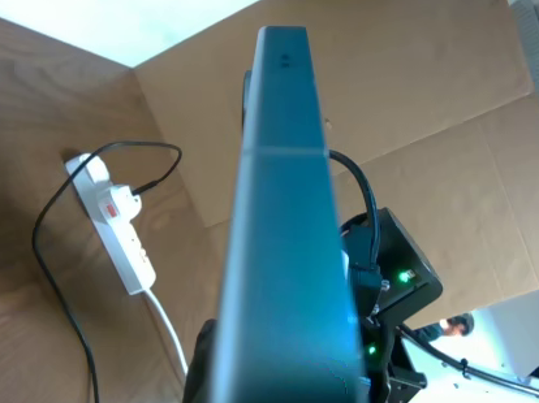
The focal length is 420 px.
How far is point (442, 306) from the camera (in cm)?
97.3
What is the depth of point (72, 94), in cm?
67.8
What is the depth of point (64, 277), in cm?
48.7
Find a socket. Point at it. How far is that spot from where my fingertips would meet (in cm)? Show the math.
Where the fingertips would meet: at (263, 362), depth ≈ 9.5 cm
Socket: at (119, 232), depth ≈ 59.6 cm
Forward = object depth − fingertip depth = 59.6 − 9.5 = 50.1 cm
Right of the fingertips ≈ -20.8 cm
Down from the fingertips ≈ -0.6 cm
Distance = √(forward² + right² + down²) = √(50.1² + (-20.8)² + (-0.6)²) = 54.2 cm
